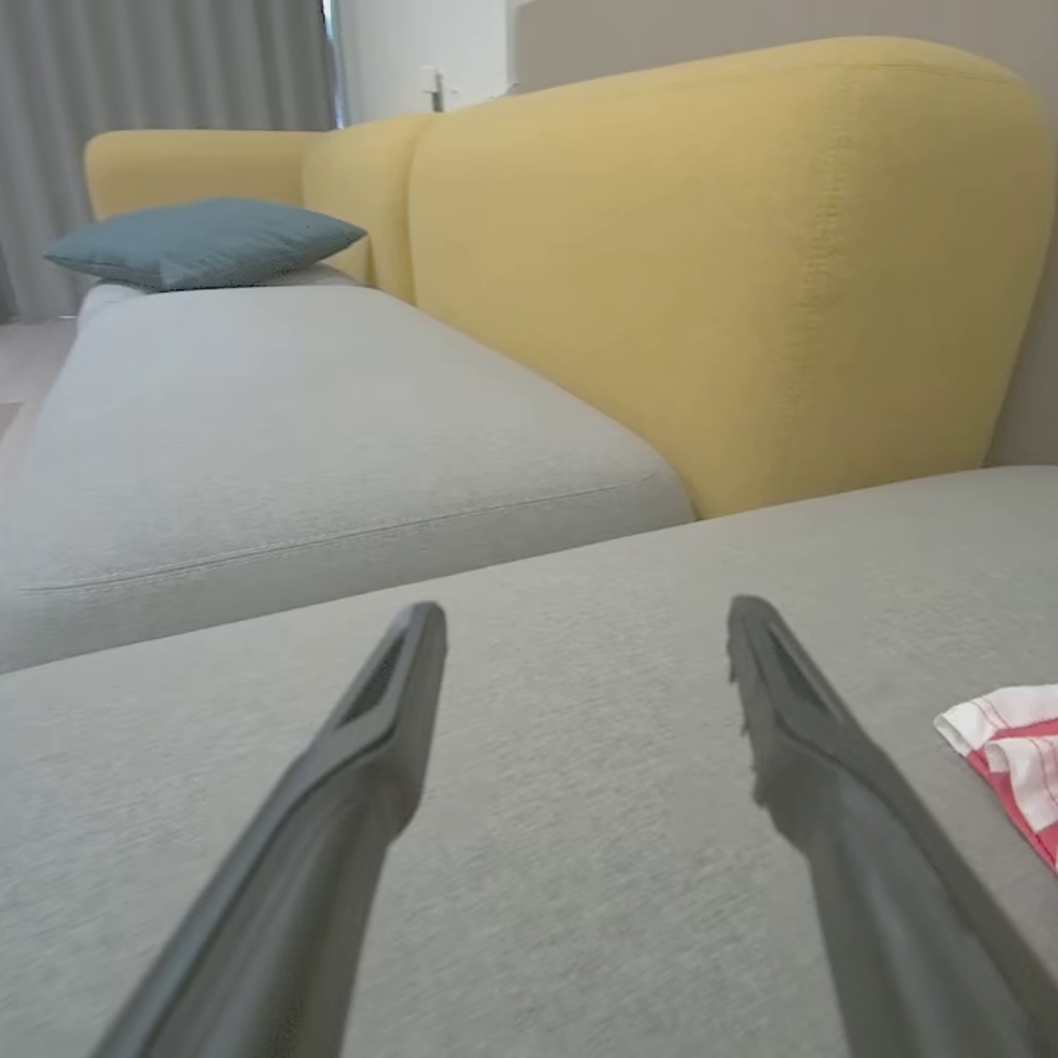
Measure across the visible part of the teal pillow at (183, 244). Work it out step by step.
True size ≈ 65.6 cm
Edges: (44, 254), (362, 233)
Apparent size = sqrt((362 - 44)^2 + (254 - 233)^2) = 319 px
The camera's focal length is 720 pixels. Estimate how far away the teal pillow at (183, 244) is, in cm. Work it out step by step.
Distance = focal length * true size / apparent size = 720 * 65.6 / 319 = 148.1 cm
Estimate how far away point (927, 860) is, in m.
0.06
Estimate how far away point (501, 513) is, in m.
0.56
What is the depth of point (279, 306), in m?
1.15
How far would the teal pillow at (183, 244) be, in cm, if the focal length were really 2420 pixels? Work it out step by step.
Distance = focal length * true size / apparent size = 2420 * 65.6 / 319 = 497.7 cm
